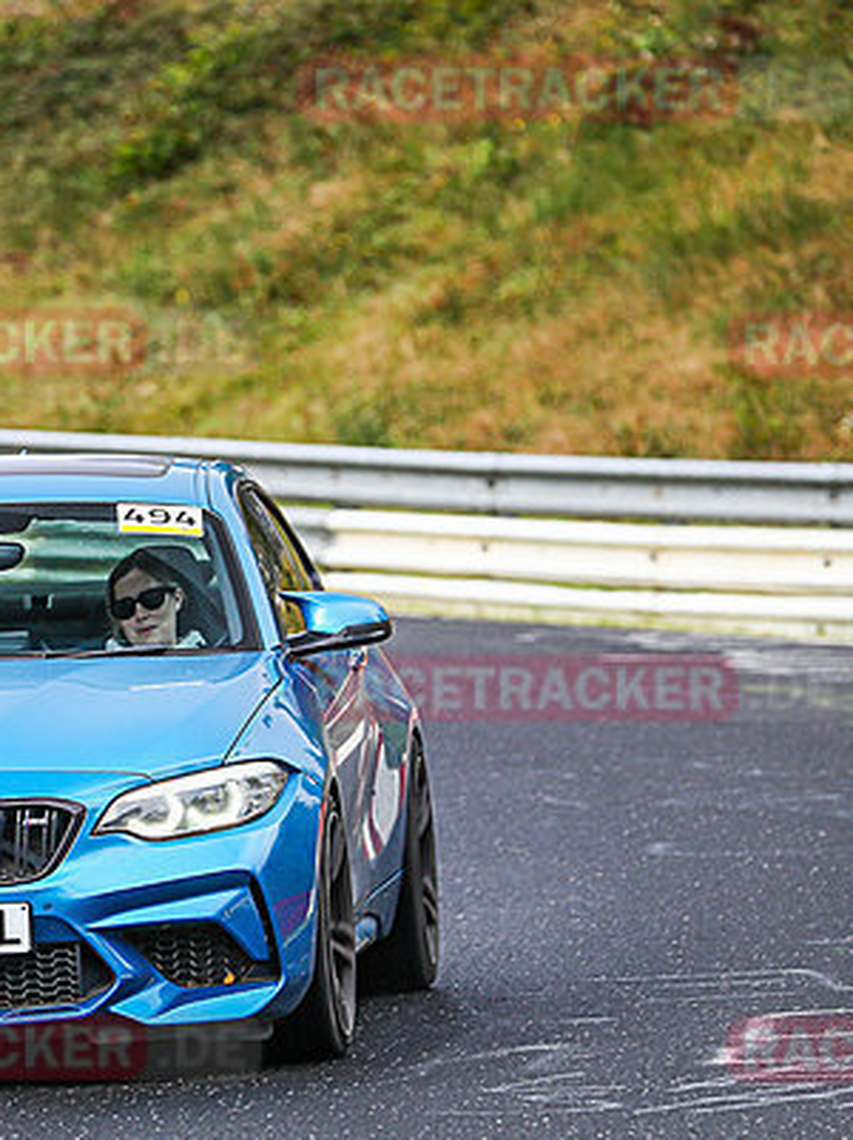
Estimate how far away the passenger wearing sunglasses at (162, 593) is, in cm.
1853.1
